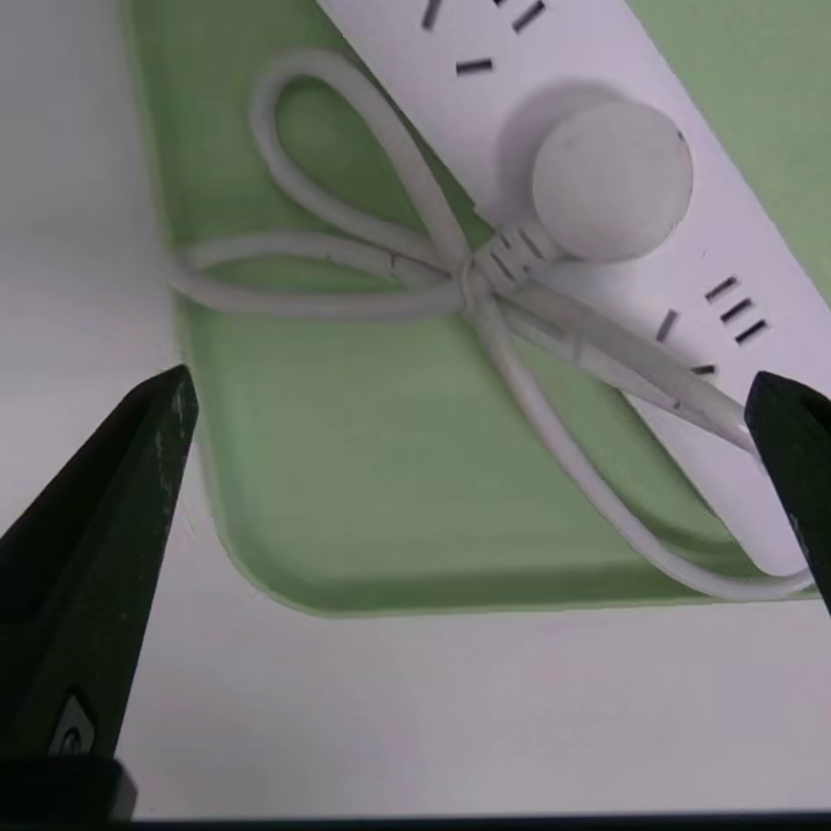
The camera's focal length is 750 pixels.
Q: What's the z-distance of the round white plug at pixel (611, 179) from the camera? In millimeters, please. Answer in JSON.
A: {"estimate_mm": 144}
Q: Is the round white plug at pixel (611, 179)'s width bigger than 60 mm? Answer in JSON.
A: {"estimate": false}
